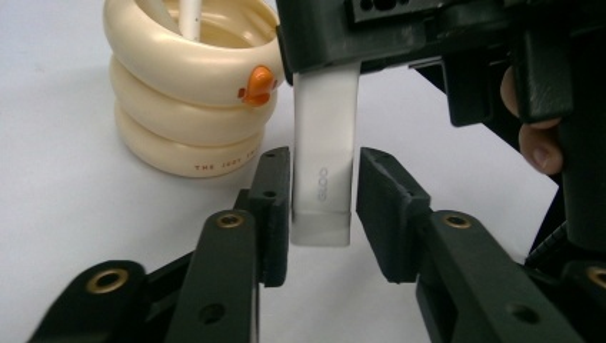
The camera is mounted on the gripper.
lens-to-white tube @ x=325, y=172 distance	9.4 centimeters
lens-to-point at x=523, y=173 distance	39.1 centimeters
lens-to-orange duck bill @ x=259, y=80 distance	15.8 centimeters
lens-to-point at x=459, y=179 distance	33.2 centimeters
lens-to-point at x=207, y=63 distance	14.6 centimeters
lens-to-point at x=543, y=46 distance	10.1 centimeters
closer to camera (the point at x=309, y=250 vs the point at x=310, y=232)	the point at x=310, y=232
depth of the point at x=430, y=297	6.8 centimeters
